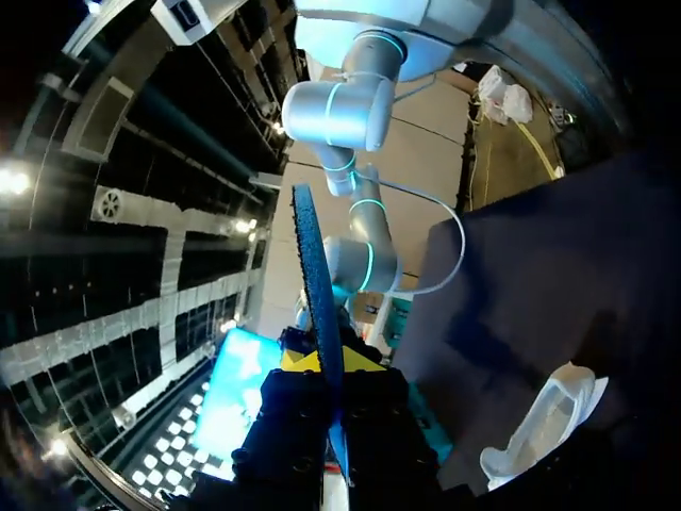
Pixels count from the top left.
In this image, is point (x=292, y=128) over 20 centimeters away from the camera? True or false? true
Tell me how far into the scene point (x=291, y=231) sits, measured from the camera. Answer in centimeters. 219.0 centimeters
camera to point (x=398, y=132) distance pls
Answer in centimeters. 204.7 centimeters
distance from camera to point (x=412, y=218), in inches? 85.4 inches
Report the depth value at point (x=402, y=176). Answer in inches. 83.5 inches
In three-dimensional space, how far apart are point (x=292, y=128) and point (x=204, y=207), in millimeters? 6270 millimeters
